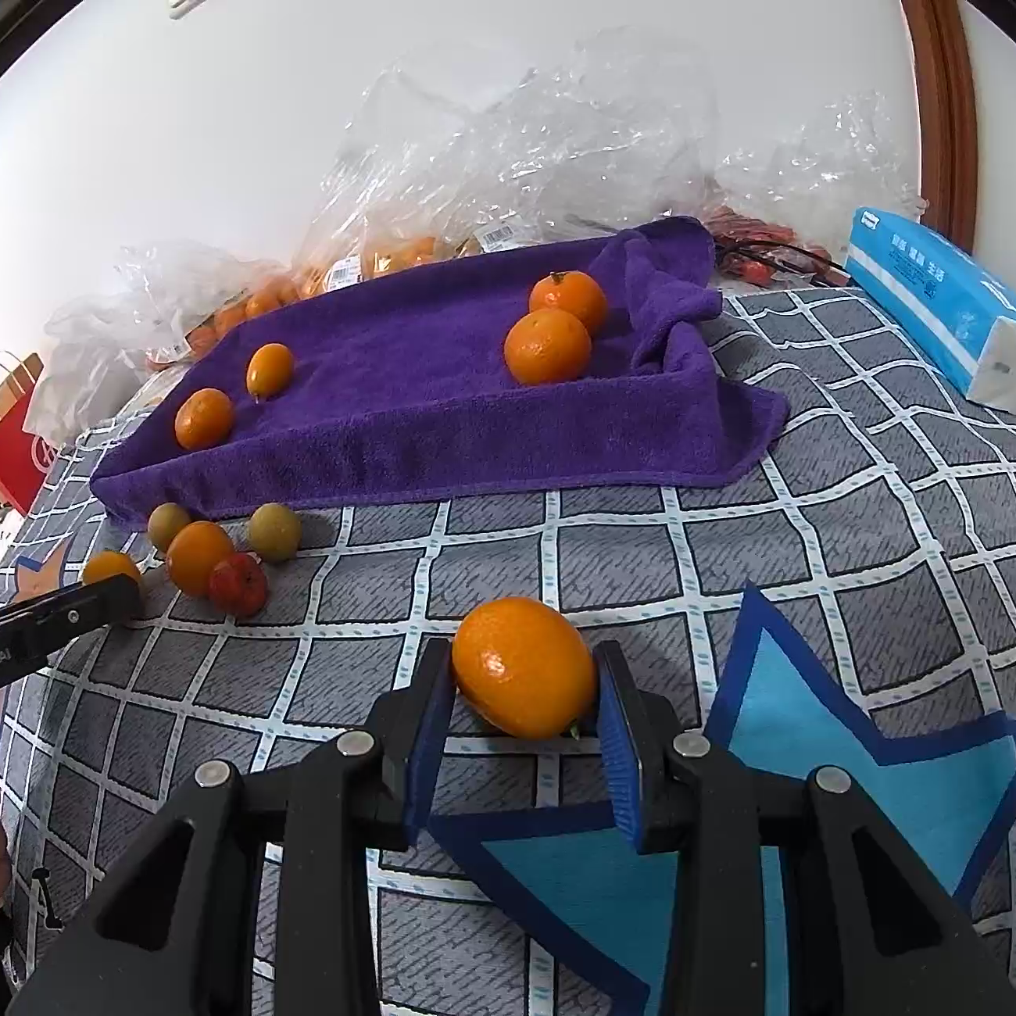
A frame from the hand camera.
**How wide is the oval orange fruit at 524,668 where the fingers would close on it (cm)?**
3.5

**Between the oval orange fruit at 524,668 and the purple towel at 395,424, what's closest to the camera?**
oval orange fruit

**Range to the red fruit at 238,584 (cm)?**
15.5

